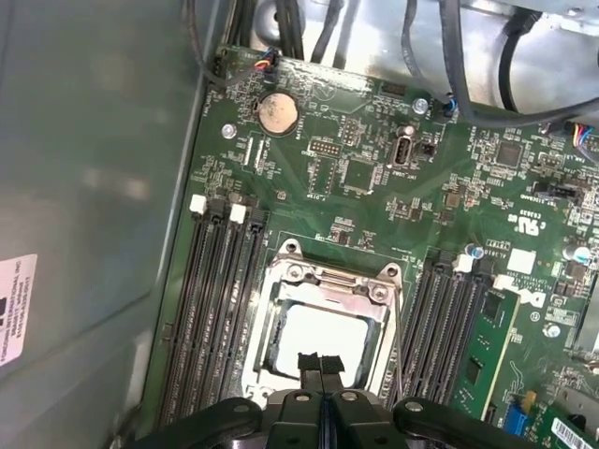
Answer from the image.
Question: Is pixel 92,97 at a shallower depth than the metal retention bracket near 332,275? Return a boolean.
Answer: true

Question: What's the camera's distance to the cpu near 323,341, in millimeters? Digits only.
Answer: 199

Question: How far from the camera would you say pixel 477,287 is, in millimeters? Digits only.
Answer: 199

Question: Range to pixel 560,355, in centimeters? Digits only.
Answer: 20.4

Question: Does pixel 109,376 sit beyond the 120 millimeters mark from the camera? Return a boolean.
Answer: true

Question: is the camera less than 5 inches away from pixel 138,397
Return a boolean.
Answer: false

